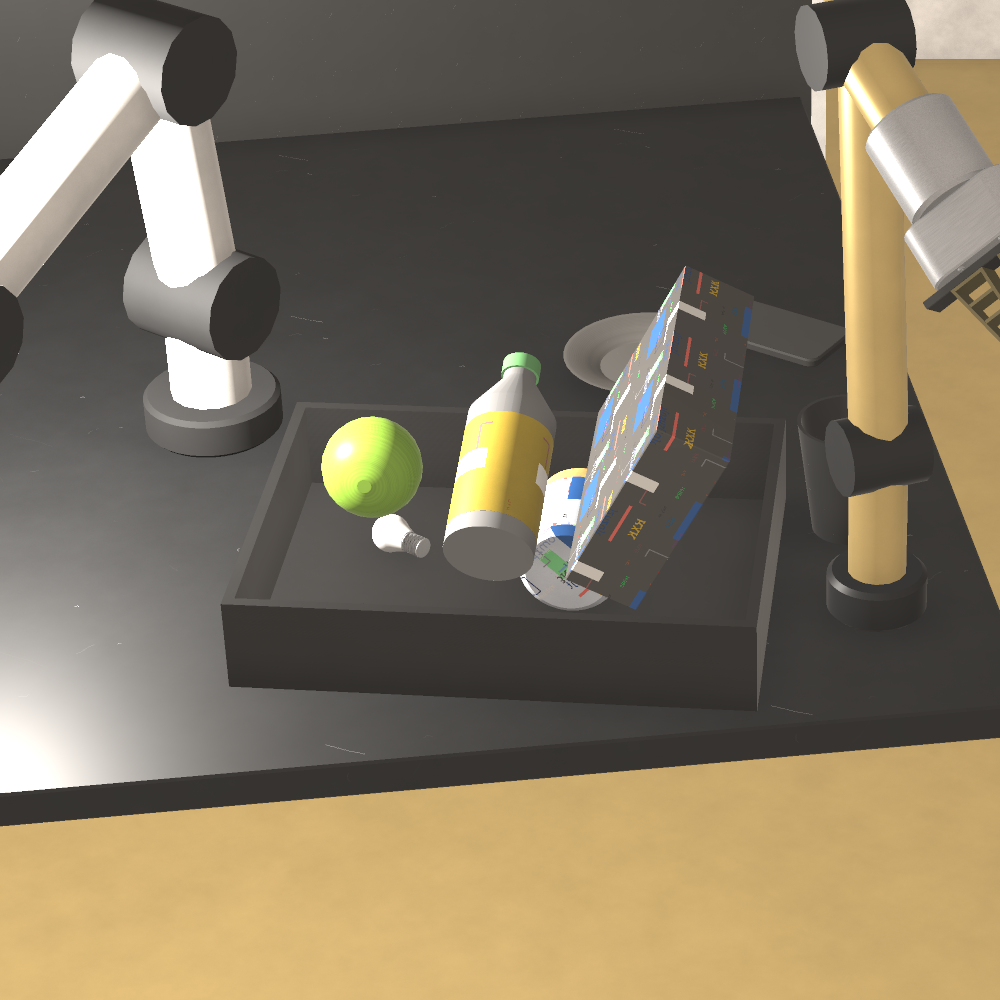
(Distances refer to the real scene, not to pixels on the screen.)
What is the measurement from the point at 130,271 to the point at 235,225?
405mm

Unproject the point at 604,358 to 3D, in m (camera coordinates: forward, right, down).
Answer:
(3.003, 0.091, -0.123)

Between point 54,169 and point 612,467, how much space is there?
19.37 inches

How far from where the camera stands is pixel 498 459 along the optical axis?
2.61 meters

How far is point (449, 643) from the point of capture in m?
2.56

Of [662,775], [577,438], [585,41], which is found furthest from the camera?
[662,775]

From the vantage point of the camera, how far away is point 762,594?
2.56 meters

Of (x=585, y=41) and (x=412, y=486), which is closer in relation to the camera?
(x=412, y=486)

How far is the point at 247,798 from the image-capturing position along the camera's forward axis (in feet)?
8.29

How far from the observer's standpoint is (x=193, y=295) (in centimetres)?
282.5

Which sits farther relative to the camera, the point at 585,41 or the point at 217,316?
the point at 585,41

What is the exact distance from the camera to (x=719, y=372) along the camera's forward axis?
8.402ft

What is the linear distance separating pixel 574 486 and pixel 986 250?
53.2 cm

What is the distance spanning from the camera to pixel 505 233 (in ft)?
10.57

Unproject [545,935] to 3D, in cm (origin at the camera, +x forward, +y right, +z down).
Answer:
(348.4, 4.6, 44.1)

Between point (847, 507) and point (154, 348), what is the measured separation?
69.1 centimetres

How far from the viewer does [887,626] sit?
2.63 meters
